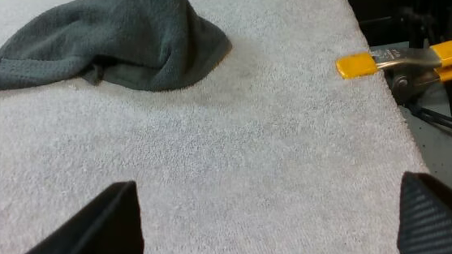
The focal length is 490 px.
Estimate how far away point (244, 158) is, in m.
0.396
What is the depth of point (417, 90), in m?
0.483
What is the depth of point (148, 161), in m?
0.404
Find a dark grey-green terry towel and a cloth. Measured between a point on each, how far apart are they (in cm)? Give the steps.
Dark grey-green terry towel: at (135, 36), depth ≈ 46.1 cm
Cloth: at (267, 166), depth ≈ 38.9 cm
Offset in the image plane ≈ 16.4 cm
Depth offset = 46.1 − 38.9 = 7.2 cm
Total distance = √(offset in the image plane² + depth offset²) = √(16.4² + 7.2²) = 17.9 cm
